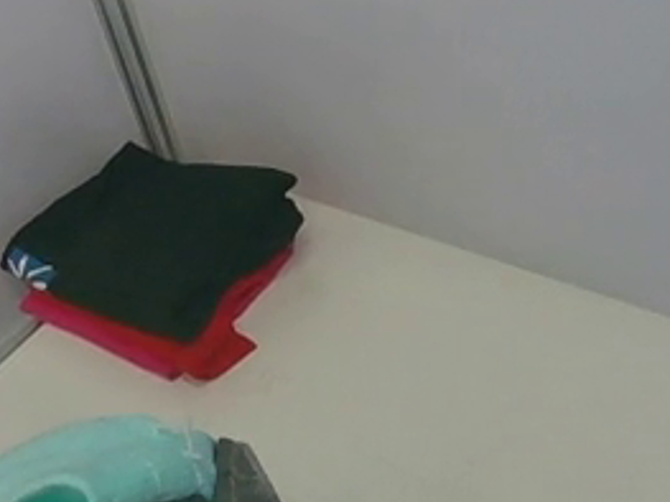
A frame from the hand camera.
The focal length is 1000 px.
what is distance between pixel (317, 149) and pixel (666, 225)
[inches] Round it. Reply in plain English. Taking depth into account, pixel (317, 149) and pixel (666, 225) are 14 inches apart.
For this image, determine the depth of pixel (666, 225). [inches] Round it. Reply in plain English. The range from the camera to pixel (666, 225) is 34 inches.
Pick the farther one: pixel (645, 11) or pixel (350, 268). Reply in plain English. As for pixel (645, 11) and pixel (350, 268), the farther away is pixel (350, 268).
